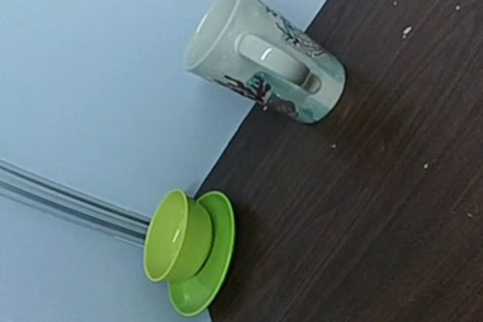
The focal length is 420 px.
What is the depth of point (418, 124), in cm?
32.3
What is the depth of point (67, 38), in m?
0.43
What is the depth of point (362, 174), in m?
0.35
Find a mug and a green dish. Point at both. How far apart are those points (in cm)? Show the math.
Mug: at (246, 48), depth: about 31.7 cm
Green dish: at (192, 294), depth: about 46.3 cm
Offset in the image plane: about 26.0 cm
Depth offset = 46.3 - 31.7 = 14.6 cm
Straight-line distance = sqrt(offset in the image plane^2 + depth offset^2) = sqrt(26.0^2 + 14.6^2) = 29.8 cm
